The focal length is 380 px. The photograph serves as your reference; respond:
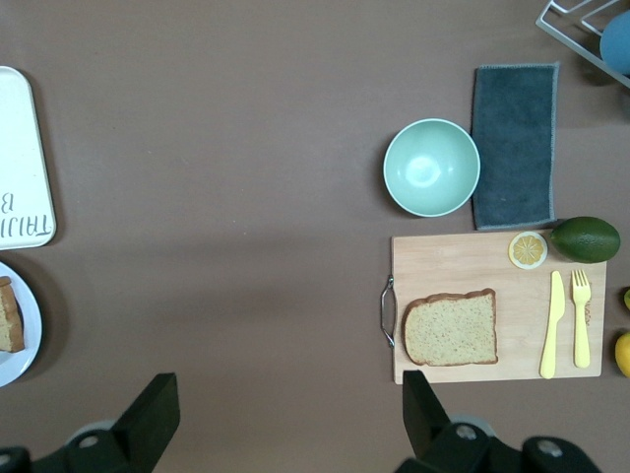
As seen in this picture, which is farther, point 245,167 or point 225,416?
point 225,416

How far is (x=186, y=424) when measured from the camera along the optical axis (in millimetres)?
623

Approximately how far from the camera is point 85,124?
567 mm

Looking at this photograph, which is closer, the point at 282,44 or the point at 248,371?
the point at 282,44

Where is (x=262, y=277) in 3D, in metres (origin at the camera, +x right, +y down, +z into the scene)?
(-0.085, 0.061, 0.594)

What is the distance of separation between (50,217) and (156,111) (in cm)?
23.0

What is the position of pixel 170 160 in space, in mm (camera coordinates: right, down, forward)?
(-221, -117, 573)

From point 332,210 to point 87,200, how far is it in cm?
37.6

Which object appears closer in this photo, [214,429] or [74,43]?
[74,43]

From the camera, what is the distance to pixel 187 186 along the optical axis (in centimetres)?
57.7

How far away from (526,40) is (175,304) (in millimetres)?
660

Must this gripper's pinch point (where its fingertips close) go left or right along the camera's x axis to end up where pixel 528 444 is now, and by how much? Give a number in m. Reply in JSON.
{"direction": "right", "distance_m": 0.065}

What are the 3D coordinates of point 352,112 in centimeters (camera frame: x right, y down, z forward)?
(5.3, -18.6, 56.4)

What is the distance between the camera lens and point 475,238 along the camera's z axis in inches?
22.80

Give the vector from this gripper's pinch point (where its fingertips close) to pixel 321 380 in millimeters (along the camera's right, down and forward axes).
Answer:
(17, 170, 449)

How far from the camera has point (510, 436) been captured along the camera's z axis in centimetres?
62.0

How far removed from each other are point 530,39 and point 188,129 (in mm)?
520

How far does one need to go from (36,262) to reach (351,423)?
22.19 inches

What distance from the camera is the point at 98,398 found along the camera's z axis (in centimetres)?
61.8

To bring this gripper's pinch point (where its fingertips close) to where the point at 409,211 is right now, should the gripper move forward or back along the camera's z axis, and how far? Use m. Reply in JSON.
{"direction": "forward", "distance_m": 0.367}

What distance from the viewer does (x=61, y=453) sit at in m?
0.10

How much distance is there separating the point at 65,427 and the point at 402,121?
0.73 m

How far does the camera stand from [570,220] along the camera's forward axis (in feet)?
1.76

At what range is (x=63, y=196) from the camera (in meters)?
0.58

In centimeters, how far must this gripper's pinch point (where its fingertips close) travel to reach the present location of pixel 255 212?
43.7
